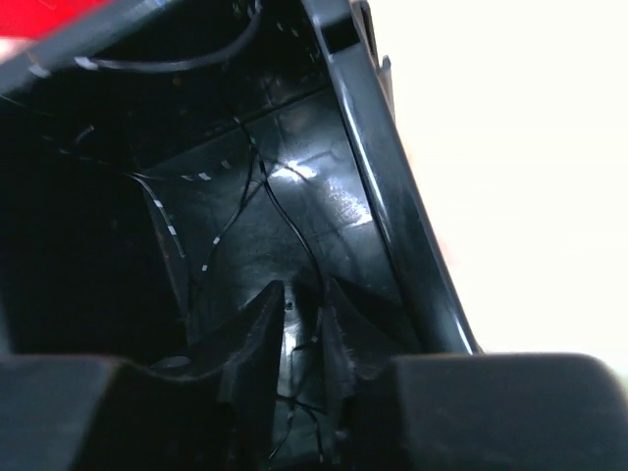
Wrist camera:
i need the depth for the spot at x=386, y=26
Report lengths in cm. about 15.2 centimetres
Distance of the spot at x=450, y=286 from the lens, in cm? about 7.8 centimetres
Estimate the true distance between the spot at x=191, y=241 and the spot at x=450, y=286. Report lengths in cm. about 12.5 centimetres
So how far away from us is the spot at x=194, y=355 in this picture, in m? about 0.078 metres
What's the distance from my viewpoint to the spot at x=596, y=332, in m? about 0.137 metres
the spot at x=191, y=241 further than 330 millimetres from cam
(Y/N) N
